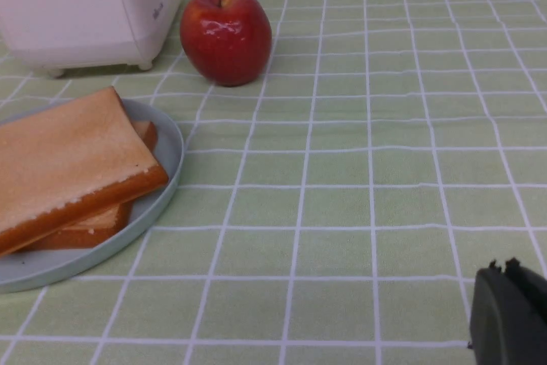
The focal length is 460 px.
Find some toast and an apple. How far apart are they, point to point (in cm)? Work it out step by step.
Toast: pixel (73, 163), depth: about 29.6 cm
Apple: pixel (226, 34), depth: about 37.6 cm
Gap across the image: about 13.7 cm
Depth gap = 37.6 - 29.6 = 8.0 cm
Distance = sqrt(gap across the image^2 + depth gap^2) = sqrt(13.7^2 + 8.0^2) = 15.9 cm
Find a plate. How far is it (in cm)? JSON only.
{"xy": [24, 270], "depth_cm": 28.2}
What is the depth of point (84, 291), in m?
0.268
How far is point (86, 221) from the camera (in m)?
0.281
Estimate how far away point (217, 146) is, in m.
0.361
